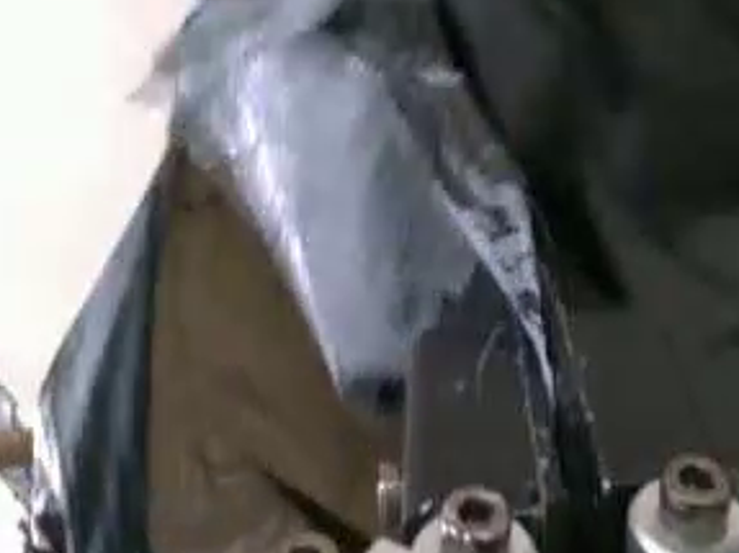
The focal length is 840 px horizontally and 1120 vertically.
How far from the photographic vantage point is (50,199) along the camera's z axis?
1.832 ft

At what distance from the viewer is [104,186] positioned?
0.529 m

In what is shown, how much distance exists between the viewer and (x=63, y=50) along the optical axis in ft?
1.623

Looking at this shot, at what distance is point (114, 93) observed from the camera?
0.491m

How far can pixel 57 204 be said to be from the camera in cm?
55.7

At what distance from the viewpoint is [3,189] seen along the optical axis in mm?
574
